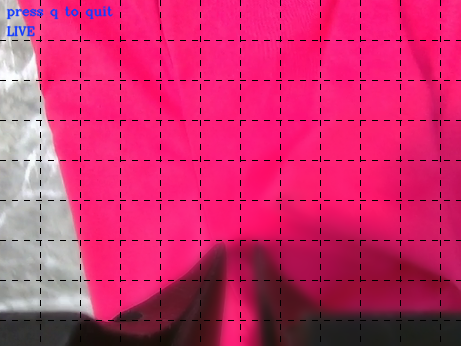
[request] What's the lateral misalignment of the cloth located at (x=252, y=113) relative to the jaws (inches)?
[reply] right 0.2 inches
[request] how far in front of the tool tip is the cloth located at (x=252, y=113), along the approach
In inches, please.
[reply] approx. 1.8 inches
